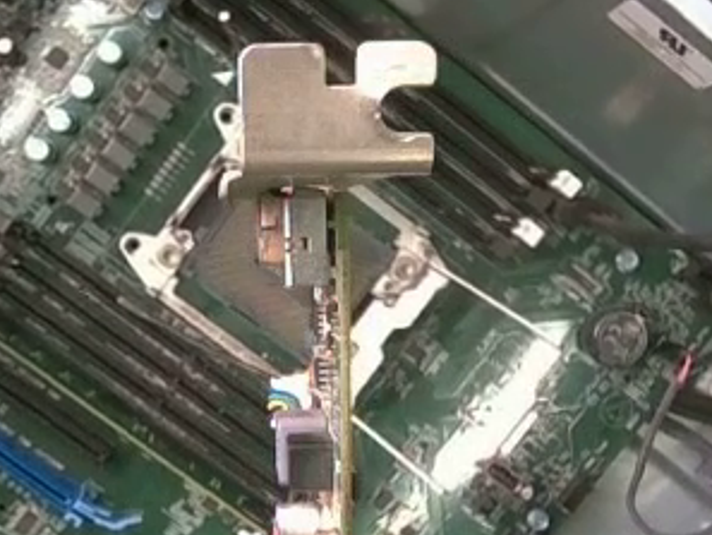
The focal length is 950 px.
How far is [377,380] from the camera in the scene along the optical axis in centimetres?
34.5

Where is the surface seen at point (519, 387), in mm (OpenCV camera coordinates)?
(51, 38, 304)

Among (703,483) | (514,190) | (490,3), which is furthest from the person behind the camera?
(703,483)

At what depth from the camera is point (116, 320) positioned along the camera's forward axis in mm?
329

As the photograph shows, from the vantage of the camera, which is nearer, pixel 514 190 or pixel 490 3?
pixel 490 3

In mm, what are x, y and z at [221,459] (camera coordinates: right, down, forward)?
(-49, 69, 334)

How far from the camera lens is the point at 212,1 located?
33.0cm

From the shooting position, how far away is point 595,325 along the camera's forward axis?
13.99 inches

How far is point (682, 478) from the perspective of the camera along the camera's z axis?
15.04 inches

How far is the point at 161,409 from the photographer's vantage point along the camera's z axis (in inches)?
13.02

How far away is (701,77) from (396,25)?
12.4 cm

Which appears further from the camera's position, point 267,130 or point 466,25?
point 466,25

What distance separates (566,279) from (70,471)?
193mm

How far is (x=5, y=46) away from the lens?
315 mm

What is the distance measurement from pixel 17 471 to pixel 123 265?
0.273 ft

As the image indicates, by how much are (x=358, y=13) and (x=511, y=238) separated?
94 millimetres

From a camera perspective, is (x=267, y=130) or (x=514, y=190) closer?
(x=267, y=130)

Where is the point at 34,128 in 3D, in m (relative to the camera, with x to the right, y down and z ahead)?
(-0.111, -0.048, 0.323)

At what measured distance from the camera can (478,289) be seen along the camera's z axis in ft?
1.148

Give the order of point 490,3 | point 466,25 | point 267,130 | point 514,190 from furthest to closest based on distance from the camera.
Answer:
point 514,190 > point 466,25 > point 490,3 > point 267,130

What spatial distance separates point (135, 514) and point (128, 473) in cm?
1.5

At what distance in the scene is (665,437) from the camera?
0.380 metres

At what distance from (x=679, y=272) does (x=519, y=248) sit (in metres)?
0.062
